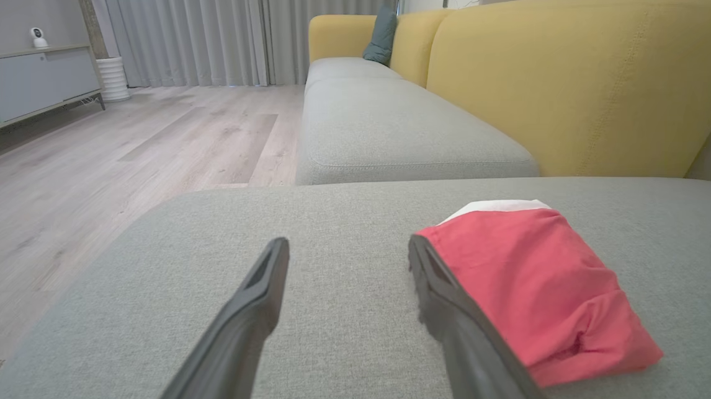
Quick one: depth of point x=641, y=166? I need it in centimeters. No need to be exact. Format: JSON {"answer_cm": 65}
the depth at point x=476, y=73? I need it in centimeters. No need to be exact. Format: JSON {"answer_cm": 110}
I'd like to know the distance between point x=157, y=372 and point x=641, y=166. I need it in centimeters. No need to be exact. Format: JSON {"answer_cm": 91}
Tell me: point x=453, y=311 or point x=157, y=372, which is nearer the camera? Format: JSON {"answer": "point x=453, y=311"}
